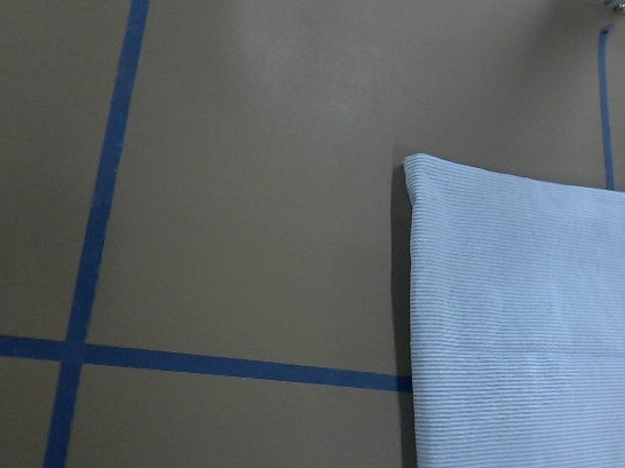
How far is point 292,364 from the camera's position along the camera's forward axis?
308mm

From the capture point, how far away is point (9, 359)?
0.25m

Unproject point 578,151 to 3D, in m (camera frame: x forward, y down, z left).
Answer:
(0.453, -0.070, -0.225)

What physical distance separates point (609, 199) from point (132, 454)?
1.357 ft

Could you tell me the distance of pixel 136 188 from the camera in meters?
0.30

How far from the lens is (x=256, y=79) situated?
1.130 ft

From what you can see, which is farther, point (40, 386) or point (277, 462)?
point (277, 462)

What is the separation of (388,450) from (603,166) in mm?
313

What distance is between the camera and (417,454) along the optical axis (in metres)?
0.32

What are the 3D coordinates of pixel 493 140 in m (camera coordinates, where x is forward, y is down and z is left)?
(0.416, -0.073, -0.141)

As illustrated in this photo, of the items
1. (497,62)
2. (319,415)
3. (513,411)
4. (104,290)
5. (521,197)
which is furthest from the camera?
(497,62)

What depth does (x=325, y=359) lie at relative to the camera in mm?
316

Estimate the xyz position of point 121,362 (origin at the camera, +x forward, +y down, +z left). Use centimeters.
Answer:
(27.2, 6.6, 9.8)

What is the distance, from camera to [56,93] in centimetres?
29.2

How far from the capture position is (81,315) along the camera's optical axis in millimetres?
270

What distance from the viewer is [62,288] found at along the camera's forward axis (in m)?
0.27

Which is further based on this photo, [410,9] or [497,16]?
[497,16]

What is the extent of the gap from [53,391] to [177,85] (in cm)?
18.4

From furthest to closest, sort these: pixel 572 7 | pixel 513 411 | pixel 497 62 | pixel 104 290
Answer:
pixel 572 7 → pixel 497 62 → pixel 513 411 → pixel 104 290

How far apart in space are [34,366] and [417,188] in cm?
25.4

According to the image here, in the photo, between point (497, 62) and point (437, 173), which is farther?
point (497, 62)

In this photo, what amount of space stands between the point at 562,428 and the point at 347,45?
30.8cm

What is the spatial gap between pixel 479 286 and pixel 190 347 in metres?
0.20
